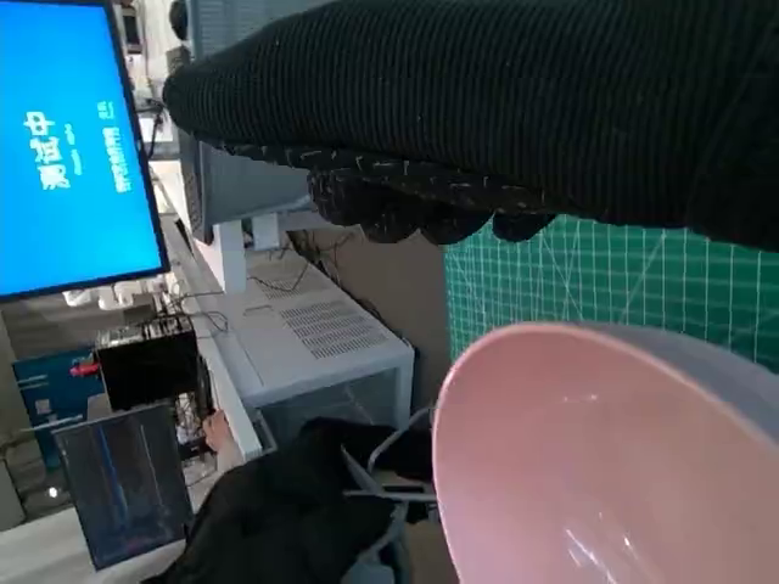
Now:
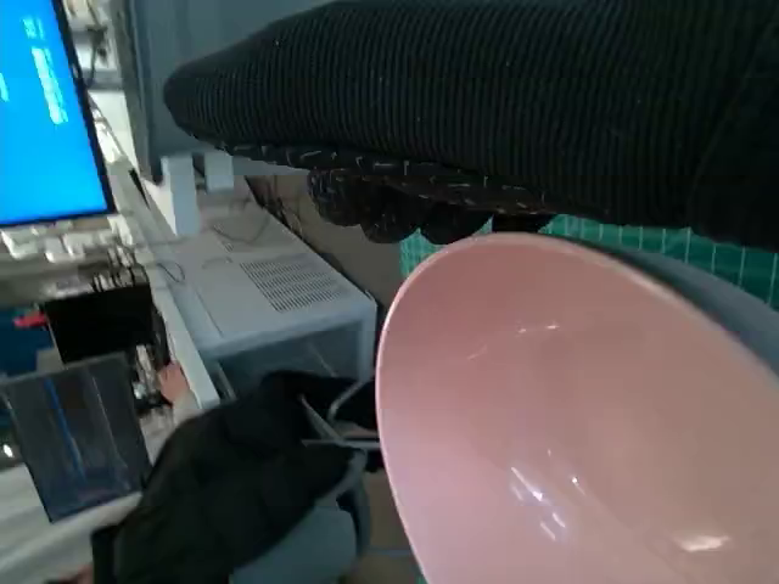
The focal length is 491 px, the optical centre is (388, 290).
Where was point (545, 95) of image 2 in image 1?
on the gripper
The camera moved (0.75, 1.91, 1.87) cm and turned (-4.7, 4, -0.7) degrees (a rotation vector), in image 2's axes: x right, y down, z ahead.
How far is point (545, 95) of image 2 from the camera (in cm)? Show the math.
Match in image 1: it moves with the camera, so can't triangulate
Depth ≈ 5.6 cm
